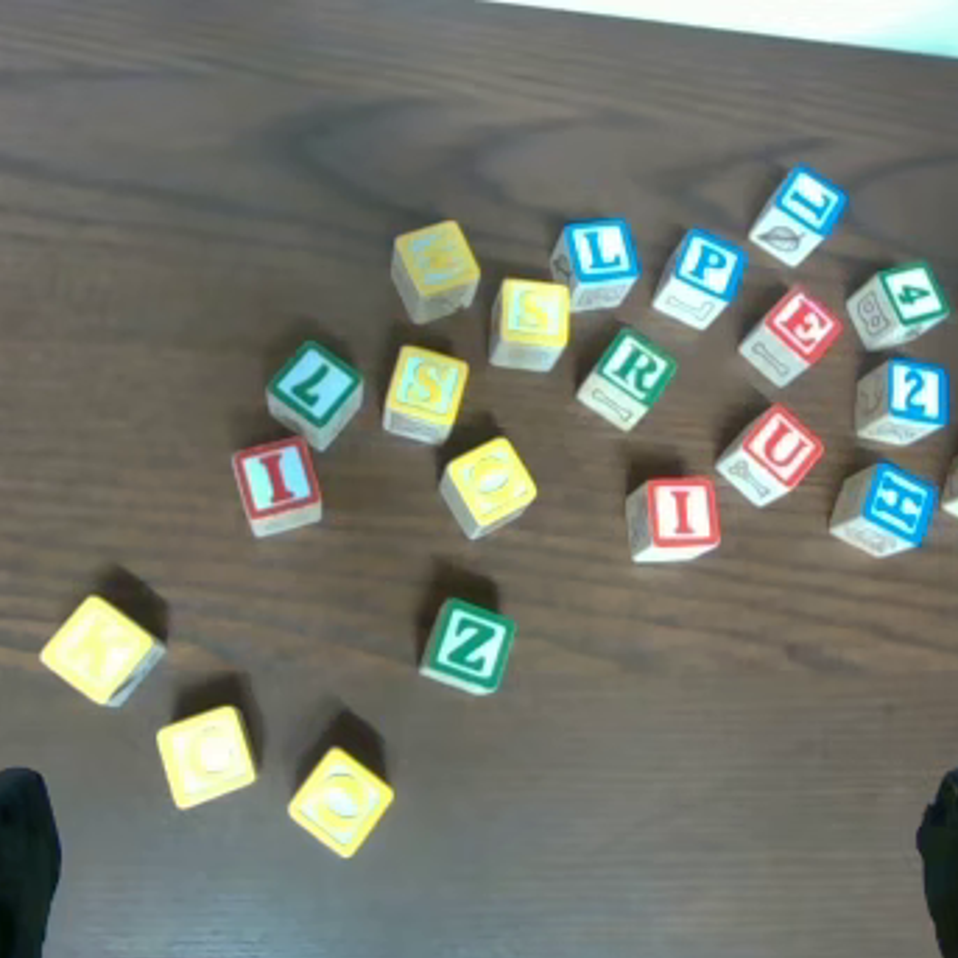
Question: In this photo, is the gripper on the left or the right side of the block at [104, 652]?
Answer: Right.

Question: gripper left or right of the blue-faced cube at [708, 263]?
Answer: Left.

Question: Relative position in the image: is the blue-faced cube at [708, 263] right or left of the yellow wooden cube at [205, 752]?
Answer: Right.

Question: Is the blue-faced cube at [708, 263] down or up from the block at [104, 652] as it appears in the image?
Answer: Up.

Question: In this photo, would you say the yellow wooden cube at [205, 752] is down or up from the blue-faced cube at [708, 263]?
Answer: Down.

